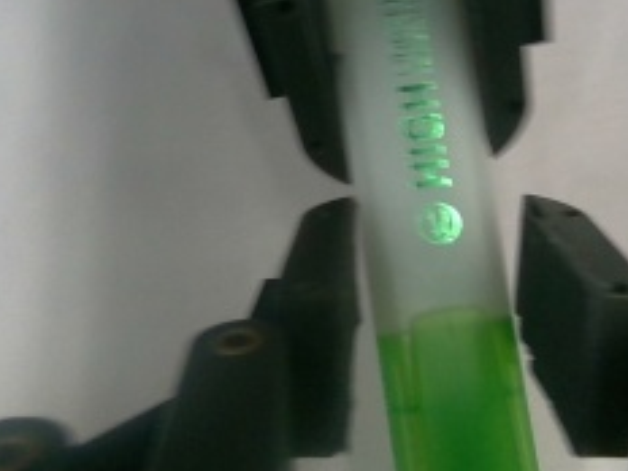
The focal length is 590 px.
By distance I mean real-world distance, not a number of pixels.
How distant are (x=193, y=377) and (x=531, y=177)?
0.103 meters

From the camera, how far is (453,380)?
0.260 feet

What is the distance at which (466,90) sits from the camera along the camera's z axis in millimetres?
86

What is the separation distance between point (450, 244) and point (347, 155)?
22 millimetres

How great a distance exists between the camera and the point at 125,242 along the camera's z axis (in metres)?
0.146

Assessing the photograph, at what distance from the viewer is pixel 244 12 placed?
0.337 feet

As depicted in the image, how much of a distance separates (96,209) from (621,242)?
126 mm

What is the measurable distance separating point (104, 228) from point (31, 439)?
0.301 ft

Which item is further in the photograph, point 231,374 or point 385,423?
point 385,423

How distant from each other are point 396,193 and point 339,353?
2.5 cm

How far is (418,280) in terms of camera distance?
8.2 cm

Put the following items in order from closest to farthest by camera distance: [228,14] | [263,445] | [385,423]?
[263,445]
[385,423]
[228,14]

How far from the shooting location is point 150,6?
157 millimetres

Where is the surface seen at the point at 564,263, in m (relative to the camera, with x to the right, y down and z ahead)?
(0.033, 0.004, 0.074)

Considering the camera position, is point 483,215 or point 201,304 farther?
point 201,304

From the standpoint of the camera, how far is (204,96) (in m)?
0.151

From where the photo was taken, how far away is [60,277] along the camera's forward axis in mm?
147

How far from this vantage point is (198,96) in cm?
15.1

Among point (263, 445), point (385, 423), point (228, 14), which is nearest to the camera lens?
point (263, 445)

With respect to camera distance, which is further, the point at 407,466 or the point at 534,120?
the point at 534,120

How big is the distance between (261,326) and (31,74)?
0.119m

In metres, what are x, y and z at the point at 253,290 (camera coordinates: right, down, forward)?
(-0.014, 0.013, 0.141)

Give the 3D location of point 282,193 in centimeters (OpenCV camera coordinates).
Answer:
(-0.7, -1.0, 14.5)
